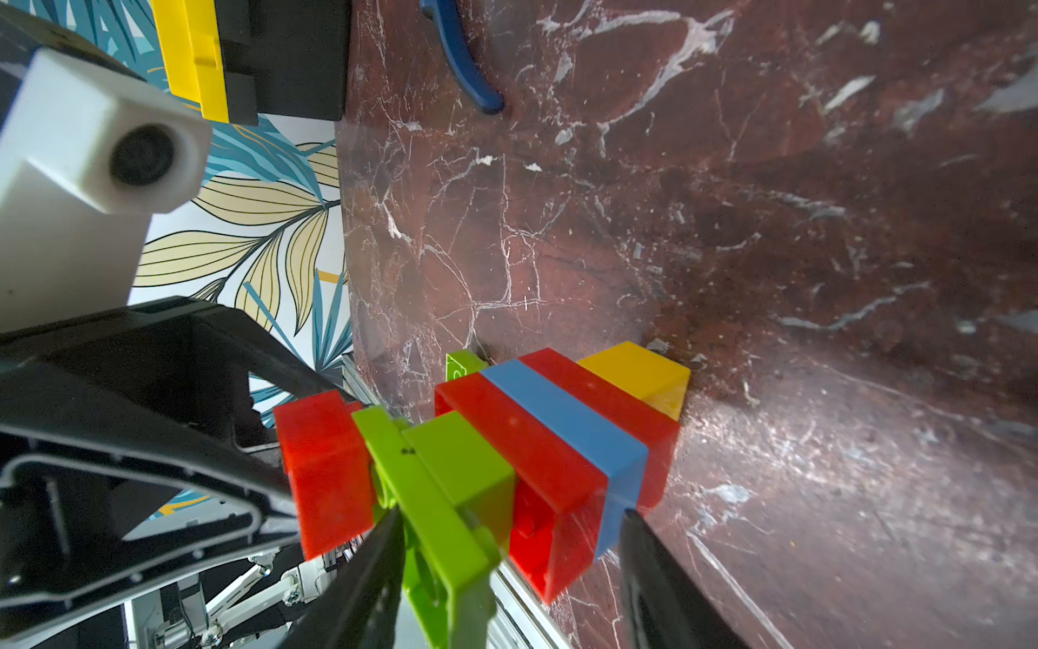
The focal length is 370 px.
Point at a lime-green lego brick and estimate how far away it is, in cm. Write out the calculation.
Location: (473, 476)
Endpoints: (447, 498), (502, 457)
Span in pixels = √((502 − 447)² + (498 − 457)²) = 69 px
True span ≈ 1.8 cm
Distance from the camera = focal length × true span ÷ span in pixels = 370 × 1.8 ÷ 69 = 9.7 cm
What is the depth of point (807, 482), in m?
0.132
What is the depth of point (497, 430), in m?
0.109
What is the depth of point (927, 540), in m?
0.109
